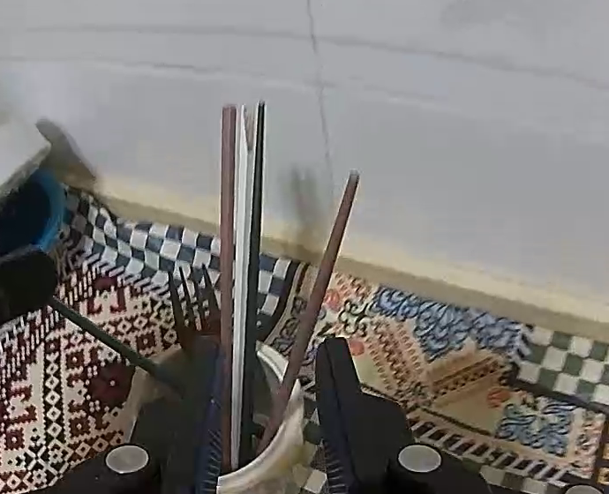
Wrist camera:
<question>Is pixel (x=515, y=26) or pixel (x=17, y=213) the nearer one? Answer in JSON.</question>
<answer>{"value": "pixel (x=515, y=26)"}</answer>
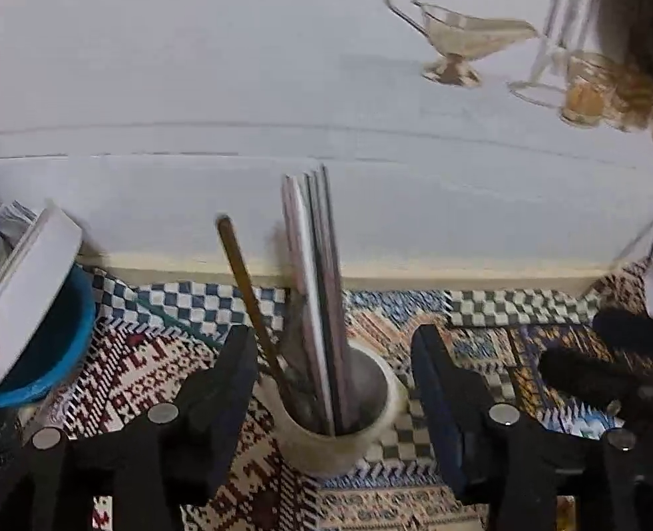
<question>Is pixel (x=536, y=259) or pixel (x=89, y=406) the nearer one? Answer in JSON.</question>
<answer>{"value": "pixel (x=89, y=406)"}</answer>
